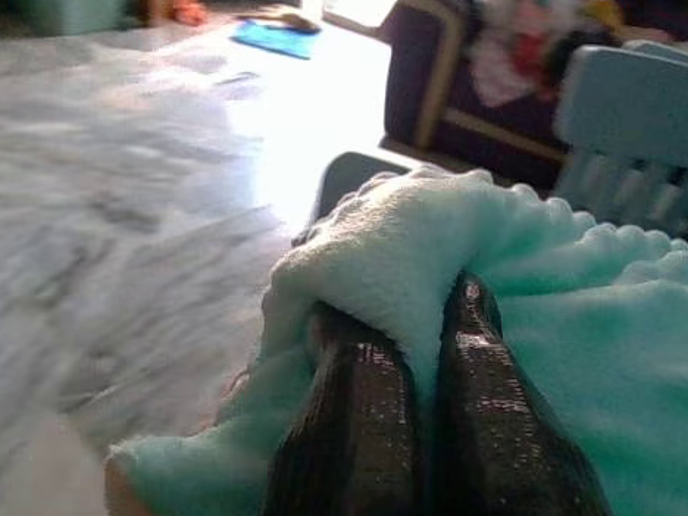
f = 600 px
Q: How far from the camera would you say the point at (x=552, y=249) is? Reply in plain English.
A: The point at (x=552, y=249) has a depth from the camera of 0.129m.
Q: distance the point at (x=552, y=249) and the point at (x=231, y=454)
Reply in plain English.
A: Between the point at (x=552, y=249) and the point at (x=231, y=454), the distance is 0.081m.
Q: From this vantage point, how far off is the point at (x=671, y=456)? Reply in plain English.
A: The camera is separated from the point at (x=671, y=456) by 0.091m.
